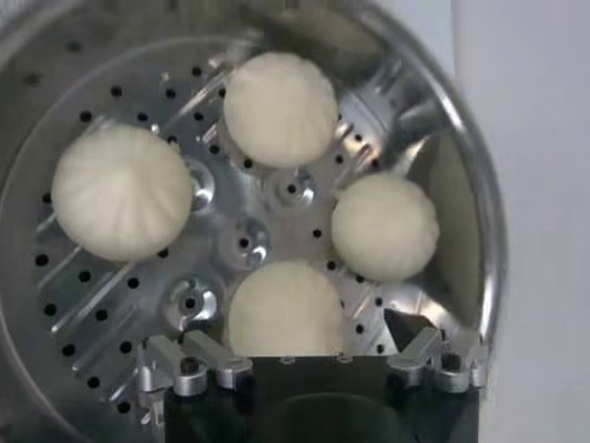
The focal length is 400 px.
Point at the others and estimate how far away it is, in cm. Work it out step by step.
Location: (122, 193)
Edge pixels: (63, 155), (180, 230)
Size in the image = √((180 − 63)² + (230 − 155)²) = 139 px
Real size ≈ 7.3 cm
Depth = focal length × real size ÷ size in the image = 400 × 7.3 ÷ 139 = 21.0 cm
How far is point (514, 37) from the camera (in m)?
0.467
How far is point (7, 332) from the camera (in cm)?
20.7
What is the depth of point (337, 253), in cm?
27.1
